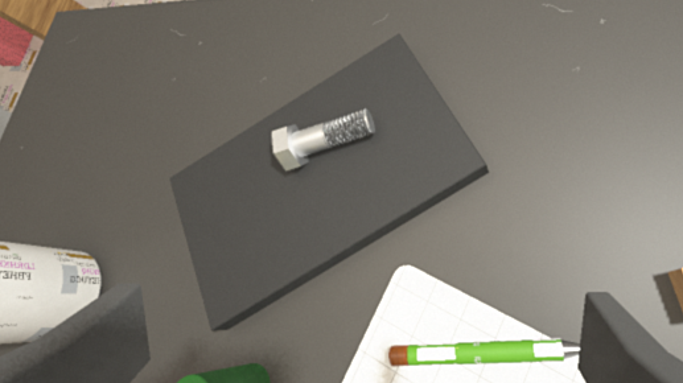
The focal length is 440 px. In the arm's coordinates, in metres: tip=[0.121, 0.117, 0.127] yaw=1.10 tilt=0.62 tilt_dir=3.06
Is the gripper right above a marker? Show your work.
Marker: at (482, 353)
Going straight down, the gripper lands at: (476, 315)
Gap right in the image ≈ 0.005 m
Gap up in the image ≈ -0.022 m
Image right, in the arm's axes = (cos(yaw), sin(yaw)) = (cos(1.10), sin(1.10)) = (0.454, 0.891)
Image up, in the arm's axes = (-sin(yaw), cos(yaw)) = (-0.891, 0.454)
Move = gap right * image right + gap up * image up = 0.005 * (0.454, 0.891) + (-0.022) * (-0.891, 0.454) = (0.022, -0.006) m
Goal = tip + move = (0.121, 0.117) + (0.022, -0.006) = (0.143, 0.111) m
Length of the move = sqrt(0.022^2 + (-0.006)^2) = 0.023 m
Lined up (within 0.02 m)? 0.023 >= 0.02, so no
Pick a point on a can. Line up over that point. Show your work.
Can: at (33, 289)
Going straight down, the gripper lands at: (476, 315)
Gap right in the image ≈ -0.322 m
Gap up in the image ≈ 0.013 m
Image right, in the arm's axes = (cos(yaw), sin(yaw)) = (cos(1.10), sin(1.10)) = (0.454, 0.891)
Image up, in the arm's axes = (-sin(yaw), cos(yaw)) = (-0.891, 0.454)
Move = gap right * image right + gap up * image up = -0.322 * (0.454, 0.891) + 0.013 * (-0.891, 0.454) = (-0.158, -0.281) m
Goal = tip + move = (0.121, 0.117) + (-0.158, -0.281) = (-0.037, -0.164) m
Length of the move = sqrt((-0.158)^2 + (-0.281)^2) = 0.322 m
Lined up before moving (within 0.02 m)? 0.322 >= 0.02, so no
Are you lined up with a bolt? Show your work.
Bolt: at (317, 138)
Going straight down, the gripper lands at: (476, 315)
Gap right in the image ≈ -0.106 m
Gap up in the image ≈ 0.120 m
Image right, in the arm's axes = (cos(yaw), sin(yaw)) = (cos(1.10), sin(1.10)) = (0.454, 0.891)
Image up, in the arm's axes = (-sin(yaw), cos(yaw)) = (-0.891, 0.454)
Move = gap right * image right + gap up * image up = -0.106 * (0.454, 0.891) + 0.120 * (-0.891, 0.454) = (-0.155, -0.040) m
Goal = tip + move = (0.121, 0.117) + (-0.155, -0.040) = (-0.034, 0.077) m
Length of the move = sqrt((-0.155)^2 + (-0.040)^2) = 0.160 m
Lined up (within 0.02 m)? 0.160 >= 0.02, so no
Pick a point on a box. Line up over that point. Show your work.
Box: at (325, 200)
Going straight down, the gripper lands at: (476, 315)
Gap right in the image ≈ -0.108 m
Gap up in the image ≈ 0.080 m
Image right, in the arm's axes = (cos(yaw), sin(yaw)) = (cos(1.10), sin(1.10)) = (0.454, 0.891)
Image up, in the arm's axes = (-sin(yaw), cos(yaw)) = (-0.891, 0.454)
Move = gap right * image right + gap up * image up = -0.108 * (0.454, 0.891) + 0.080 * (-0.891, 0.454) = (-0.120, -0.060) m
Goal = tip + move = (0.121, 0.117) + (-0.120, -0.060) = (0.001, 0.057) m
Length of the move = sqrt((-0.120)^2 + (-0.060)^2) = 0.134 m
Lined up before moving (within 0.02 m)? 0.134 >= 0.02, so no
